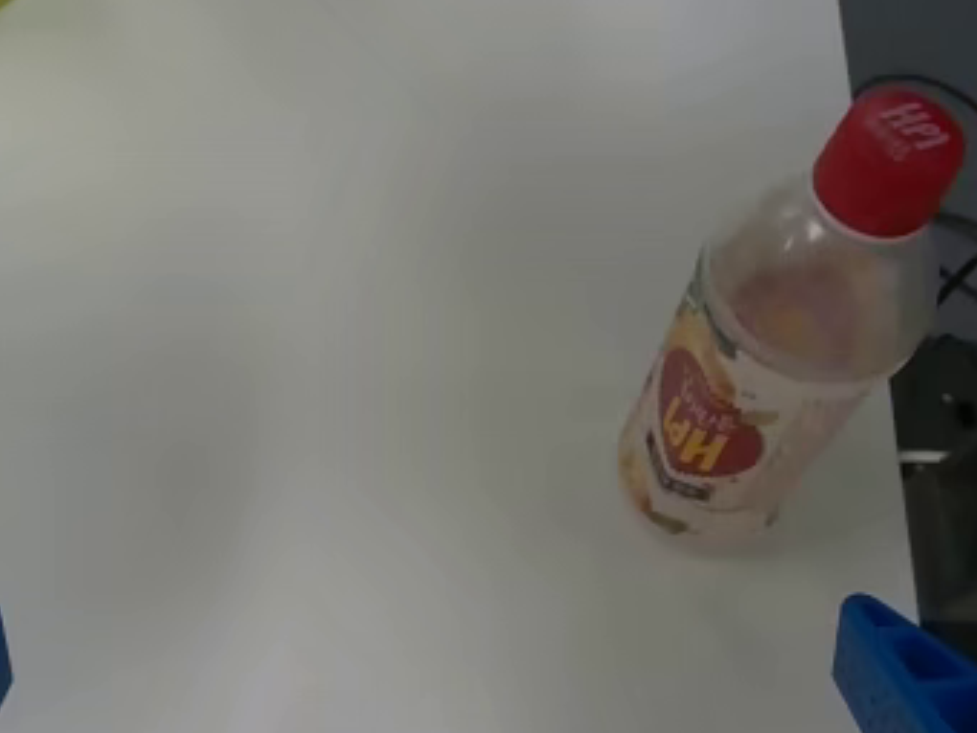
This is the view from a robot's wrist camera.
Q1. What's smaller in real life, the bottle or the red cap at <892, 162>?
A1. the red cap

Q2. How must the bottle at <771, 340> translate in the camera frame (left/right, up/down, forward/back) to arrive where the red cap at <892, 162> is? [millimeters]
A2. 16 mm right, 44 mm up, 43 mm back

